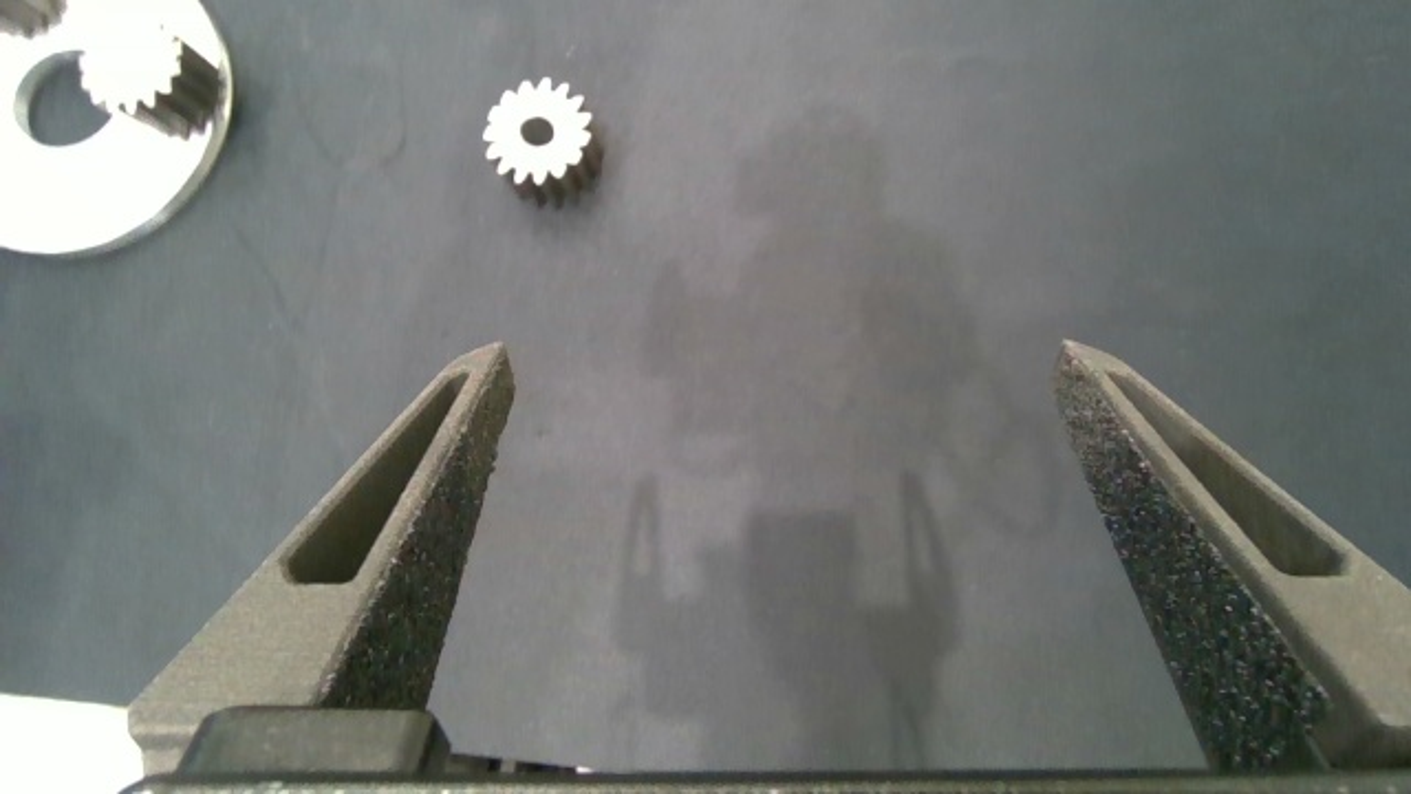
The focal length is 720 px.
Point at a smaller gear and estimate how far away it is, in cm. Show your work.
Pixel: (541, 135)
Edges: (510, 91), (579, 191)
Size in pixels = √((579 − 510)² + (191 − 91)²) = 121 px
Actual size ≈ 4.6 cm
Distance from the camera = focal length × actual size / size in pixels = 720 × 4.6 / 121 = 27.4 cm
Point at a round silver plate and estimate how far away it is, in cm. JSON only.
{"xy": [91, 190], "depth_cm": 30.3}
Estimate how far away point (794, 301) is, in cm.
29.0
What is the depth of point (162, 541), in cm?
29.0
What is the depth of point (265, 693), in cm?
6.6
